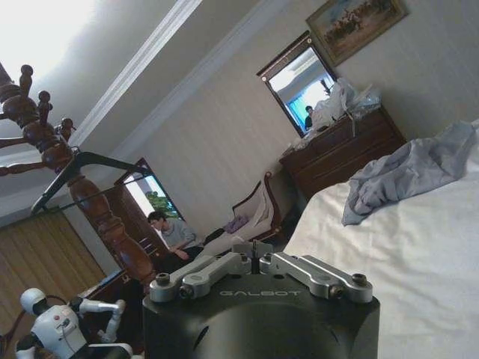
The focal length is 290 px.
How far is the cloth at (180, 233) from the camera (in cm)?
386.4
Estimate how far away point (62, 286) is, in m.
4.590
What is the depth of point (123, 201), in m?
5.166
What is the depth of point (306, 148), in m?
3.158
